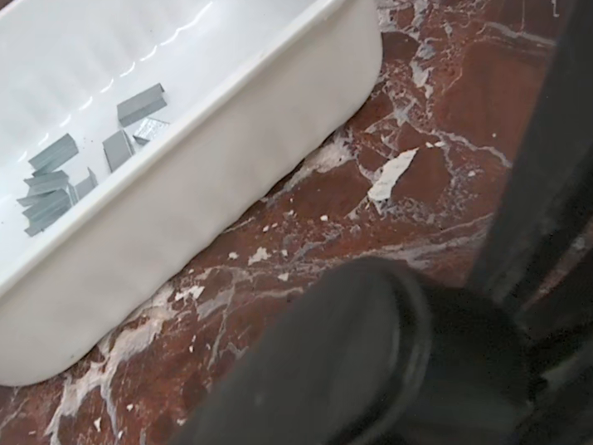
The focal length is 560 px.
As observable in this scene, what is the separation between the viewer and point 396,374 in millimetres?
72

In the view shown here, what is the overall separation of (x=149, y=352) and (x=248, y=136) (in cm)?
8.8

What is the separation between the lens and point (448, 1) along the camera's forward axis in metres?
0.271

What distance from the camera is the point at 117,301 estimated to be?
0.213 m

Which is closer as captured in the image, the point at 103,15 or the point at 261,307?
the point at 261,307

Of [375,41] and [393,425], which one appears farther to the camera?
[375,41]

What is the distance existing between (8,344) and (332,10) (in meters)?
0.155

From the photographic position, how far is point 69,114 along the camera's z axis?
1.019 ft

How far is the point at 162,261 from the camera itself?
21.6 cm

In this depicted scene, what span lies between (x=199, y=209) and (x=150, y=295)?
0.043m

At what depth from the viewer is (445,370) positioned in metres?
0.074

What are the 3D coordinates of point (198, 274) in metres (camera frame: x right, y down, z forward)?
(-0.041, 0.020, 0.231)

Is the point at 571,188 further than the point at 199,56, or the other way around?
the point at 199,56

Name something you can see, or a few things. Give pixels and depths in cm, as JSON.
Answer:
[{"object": "stapler", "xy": [338, 388], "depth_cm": 7.7}]

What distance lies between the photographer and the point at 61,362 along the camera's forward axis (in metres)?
0.212

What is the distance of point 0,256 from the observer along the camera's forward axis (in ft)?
0.899

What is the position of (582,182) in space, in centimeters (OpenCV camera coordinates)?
(4.2, -0.6, 8.4)
